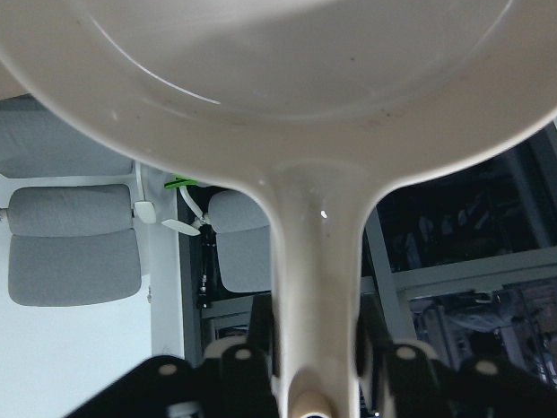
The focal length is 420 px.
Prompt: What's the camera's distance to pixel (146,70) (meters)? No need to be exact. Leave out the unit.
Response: 0.18

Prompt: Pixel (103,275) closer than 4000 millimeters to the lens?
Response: yes

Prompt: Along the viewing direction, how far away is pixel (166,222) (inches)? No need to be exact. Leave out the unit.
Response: 62

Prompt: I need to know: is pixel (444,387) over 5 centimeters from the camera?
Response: yes

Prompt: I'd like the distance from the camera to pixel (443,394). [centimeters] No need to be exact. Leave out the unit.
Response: 10

